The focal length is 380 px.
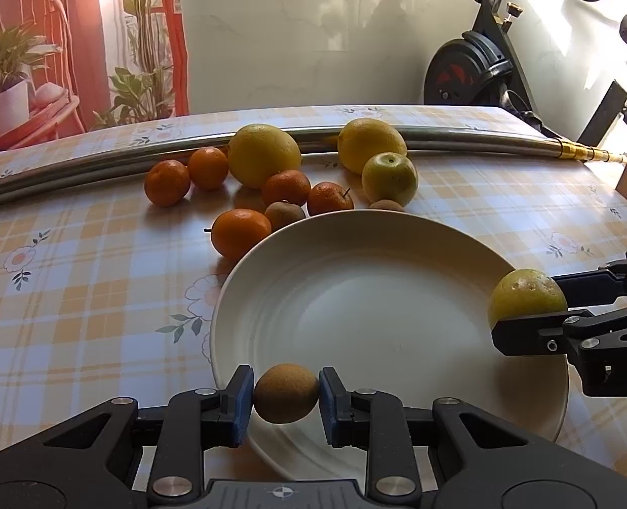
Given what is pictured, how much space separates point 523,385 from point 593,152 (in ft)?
1.660

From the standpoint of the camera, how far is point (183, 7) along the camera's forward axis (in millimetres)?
1050

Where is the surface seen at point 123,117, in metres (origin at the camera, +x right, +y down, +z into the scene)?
(-0.493, -0.375, 0.872)

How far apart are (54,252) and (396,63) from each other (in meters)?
1.544

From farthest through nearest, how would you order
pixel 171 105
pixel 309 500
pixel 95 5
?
1. pixel 171 105
2. pixel 95 5
3. pixel 309 500

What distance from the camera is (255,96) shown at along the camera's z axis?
1.360m

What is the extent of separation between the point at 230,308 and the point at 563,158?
522 millimetres

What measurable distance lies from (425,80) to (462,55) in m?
0.255

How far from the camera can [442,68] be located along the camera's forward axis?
1.274 metres

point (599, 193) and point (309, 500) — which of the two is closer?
point (309, 500)

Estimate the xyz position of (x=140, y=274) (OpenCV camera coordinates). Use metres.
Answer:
(-0.116, 0.012, 0.236)

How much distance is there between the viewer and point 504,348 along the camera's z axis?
167 mm

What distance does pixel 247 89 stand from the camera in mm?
1329

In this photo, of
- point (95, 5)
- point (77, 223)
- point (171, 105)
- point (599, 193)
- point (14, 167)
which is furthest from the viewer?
point (171, 105)

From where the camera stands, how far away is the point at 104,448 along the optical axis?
0.063 m

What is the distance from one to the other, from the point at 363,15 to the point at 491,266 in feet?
4.621

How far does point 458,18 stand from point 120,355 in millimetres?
1782

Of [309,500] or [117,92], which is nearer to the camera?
[309,500]

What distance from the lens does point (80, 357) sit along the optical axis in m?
0.182

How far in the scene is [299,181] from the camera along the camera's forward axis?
277 millimetres

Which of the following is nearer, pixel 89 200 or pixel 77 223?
pixel 77 223

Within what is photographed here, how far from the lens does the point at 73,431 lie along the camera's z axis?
69mm

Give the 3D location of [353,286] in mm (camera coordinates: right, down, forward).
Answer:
(25, 20, 237)
